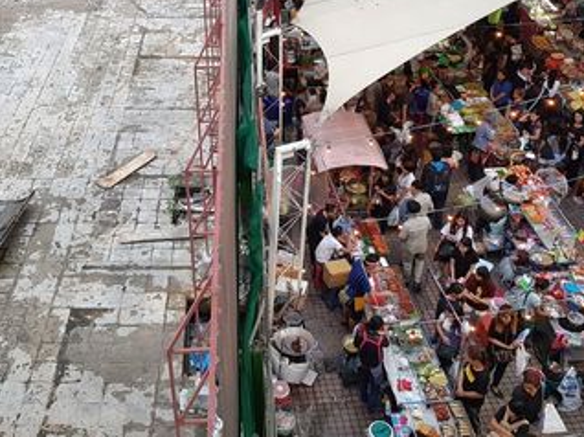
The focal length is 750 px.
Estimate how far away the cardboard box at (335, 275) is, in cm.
895.3
